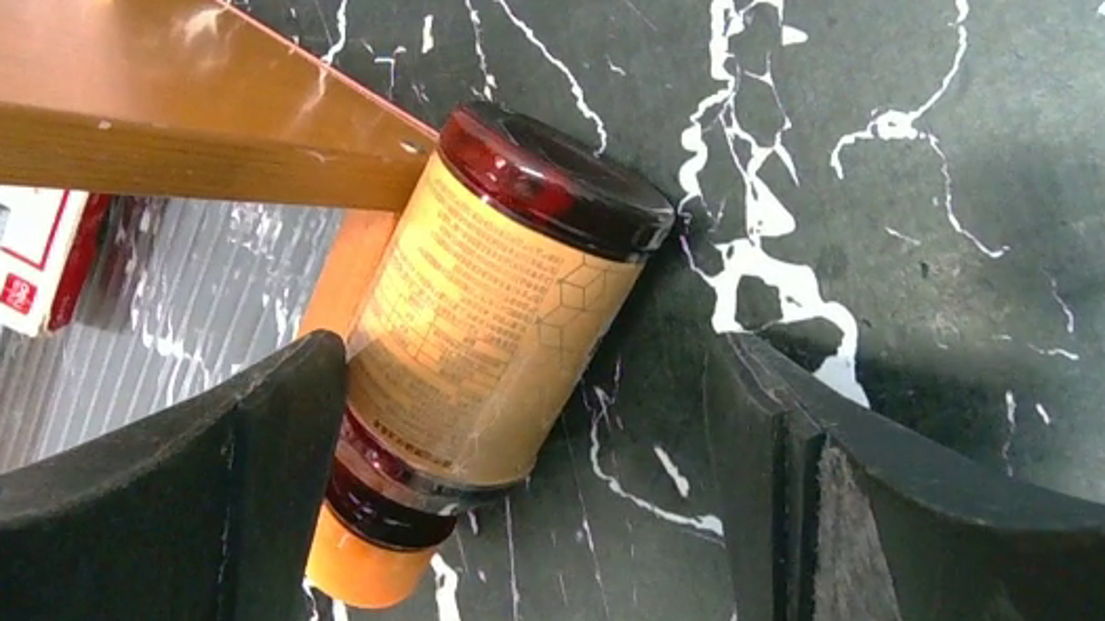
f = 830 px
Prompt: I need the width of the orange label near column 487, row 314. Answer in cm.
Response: 4.0 centimetres

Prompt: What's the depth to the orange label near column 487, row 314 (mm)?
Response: 135 millimetres

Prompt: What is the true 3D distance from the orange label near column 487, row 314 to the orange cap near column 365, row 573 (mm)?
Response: 64 millimetres

